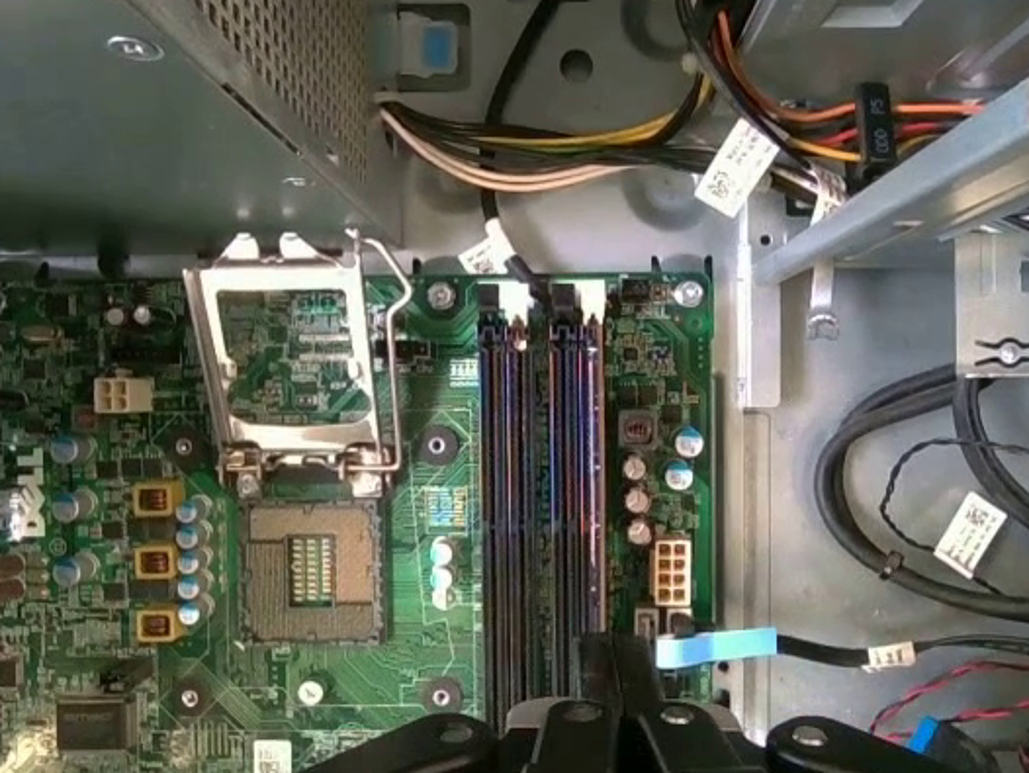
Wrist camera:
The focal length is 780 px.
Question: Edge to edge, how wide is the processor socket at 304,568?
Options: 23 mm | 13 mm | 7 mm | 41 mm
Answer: 41 mm

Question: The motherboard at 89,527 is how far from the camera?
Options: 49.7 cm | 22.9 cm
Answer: 22.9 cm

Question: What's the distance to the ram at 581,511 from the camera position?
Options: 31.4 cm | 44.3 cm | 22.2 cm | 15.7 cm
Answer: 22.2 cm

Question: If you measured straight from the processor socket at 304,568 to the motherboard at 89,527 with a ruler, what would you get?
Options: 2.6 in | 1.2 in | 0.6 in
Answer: 2.6 in

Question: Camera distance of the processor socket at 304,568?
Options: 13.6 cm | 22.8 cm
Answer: 22.8 cm

